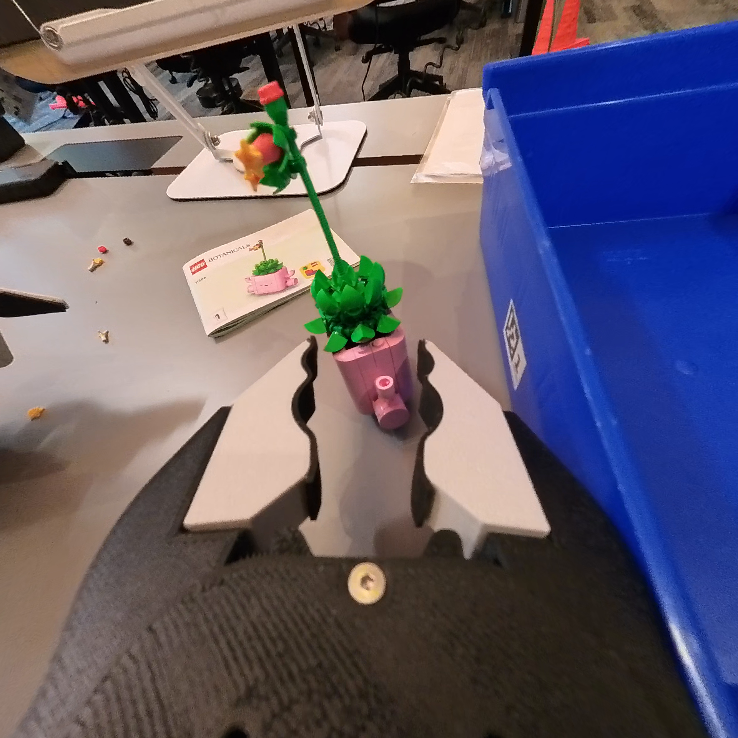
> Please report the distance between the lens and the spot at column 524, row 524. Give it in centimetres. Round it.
6 cm.
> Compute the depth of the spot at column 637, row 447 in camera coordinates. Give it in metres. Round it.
0.15 m.
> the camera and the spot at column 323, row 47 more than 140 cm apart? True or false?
True.
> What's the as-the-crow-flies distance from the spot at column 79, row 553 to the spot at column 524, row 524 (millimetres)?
226 mm.
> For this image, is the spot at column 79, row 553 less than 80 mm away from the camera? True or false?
False.
